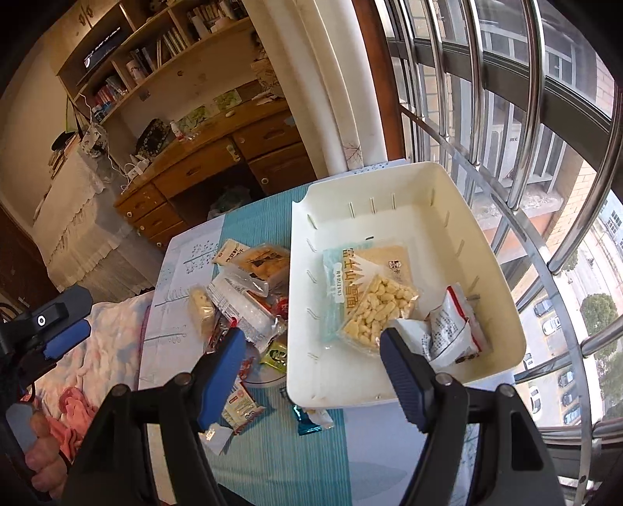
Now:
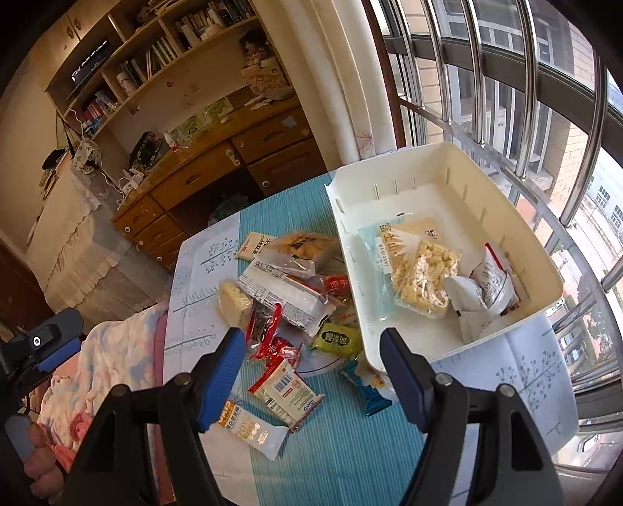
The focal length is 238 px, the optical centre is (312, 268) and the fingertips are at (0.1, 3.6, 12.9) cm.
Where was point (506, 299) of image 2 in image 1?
[458, 351]
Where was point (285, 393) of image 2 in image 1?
[231, 399]
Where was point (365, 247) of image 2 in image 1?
[324, 271]
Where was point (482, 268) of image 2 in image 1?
[437, 314]
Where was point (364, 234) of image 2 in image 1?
[328, 255]
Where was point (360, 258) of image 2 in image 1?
[320, 281]
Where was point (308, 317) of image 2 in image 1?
[258, 334]
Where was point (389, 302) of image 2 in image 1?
[334, 333]
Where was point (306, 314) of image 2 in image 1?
[256, 331]
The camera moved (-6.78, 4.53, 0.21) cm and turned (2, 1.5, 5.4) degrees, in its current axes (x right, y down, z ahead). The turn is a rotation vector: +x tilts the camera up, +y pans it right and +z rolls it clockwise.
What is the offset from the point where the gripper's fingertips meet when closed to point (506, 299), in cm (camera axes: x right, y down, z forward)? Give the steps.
Match in image 1: (458, 351)
Lens distortion: too large to triangulate
Depth ≈ 20.1 cm
Right of the camera ≈ 22.0 cm
Down from the camera ≈ 3.5 cm
From the fingertips = (right, down, depth) − fingertips = (22.0, 3.5, 20.1) − (0.1, 3.6, 12.9) = (21.9, -0.1, 7.2) cm
Would the fingertips close on that exact spot? no
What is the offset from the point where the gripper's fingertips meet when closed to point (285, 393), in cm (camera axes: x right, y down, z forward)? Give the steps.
Match in image 1: (231, 399)
Lens distortion: too large to triangulate
Depth ≈ 27.1 cm
Right of the camera ≈ -3.5 cm
Down from the camera ≈ 15.8 cm
From the fingertips = (right, down, depth) − fingertips = (-3.5, 15.8, 27.1) − (0.1, 3.6, 12.9) = (-3.6, 12.2, 14.2) cm
Would the fingertips close on that exact spot? no
